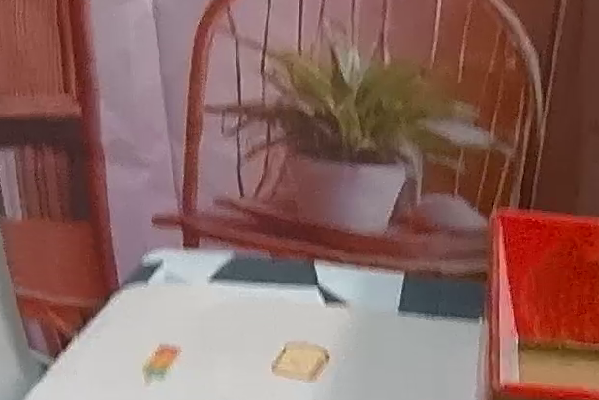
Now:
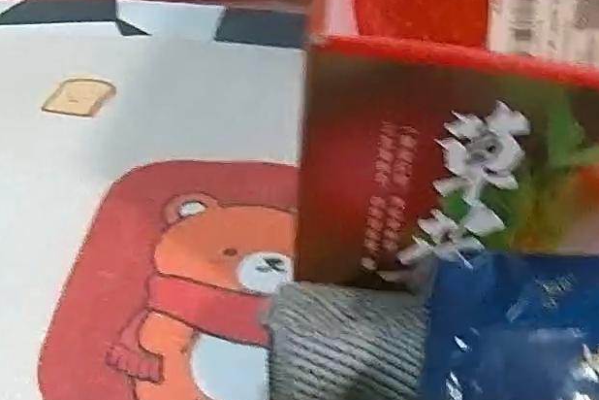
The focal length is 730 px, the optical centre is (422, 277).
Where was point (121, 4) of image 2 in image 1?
[318, 268]
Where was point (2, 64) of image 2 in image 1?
[230, 323]
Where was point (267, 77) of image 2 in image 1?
[445, 348]
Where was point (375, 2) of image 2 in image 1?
[528, 300]
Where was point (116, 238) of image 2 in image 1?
out of view
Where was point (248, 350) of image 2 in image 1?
out of view
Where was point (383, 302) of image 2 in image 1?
out of view
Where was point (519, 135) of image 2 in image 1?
out of view
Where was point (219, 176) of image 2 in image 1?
out of view
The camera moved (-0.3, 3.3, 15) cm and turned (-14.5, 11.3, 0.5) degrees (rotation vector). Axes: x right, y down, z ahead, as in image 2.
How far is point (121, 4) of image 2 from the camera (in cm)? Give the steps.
Match in image 1: (318, 268)
Lens distortion: too large to triangulate
Estimated depth ≈ 52.1 cm
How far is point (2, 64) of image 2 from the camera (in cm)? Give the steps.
Match in image 1: (230, 323)
Lens distortion: too large to triangulate
Estimated depth ≈ 41.8 cm
